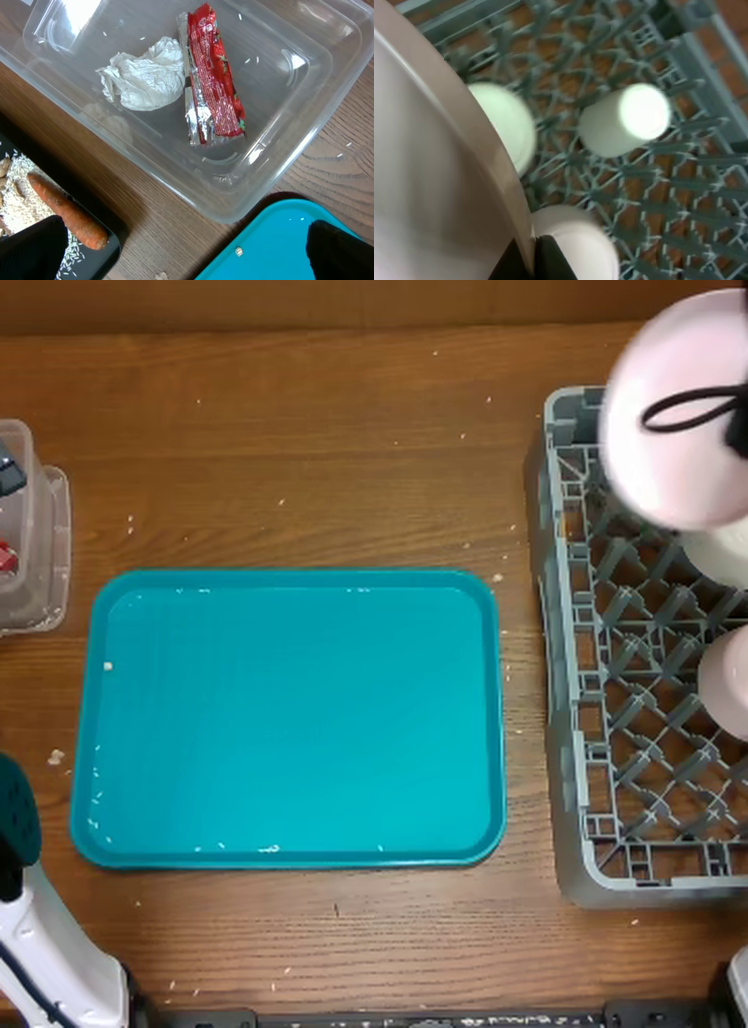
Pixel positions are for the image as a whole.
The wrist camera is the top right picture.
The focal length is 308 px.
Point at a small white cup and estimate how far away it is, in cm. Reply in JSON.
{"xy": [623, 116], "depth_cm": 29.4}
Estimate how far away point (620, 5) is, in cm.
41.5
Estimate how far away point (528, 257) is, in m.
0.077
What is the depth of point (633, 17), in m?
0.373
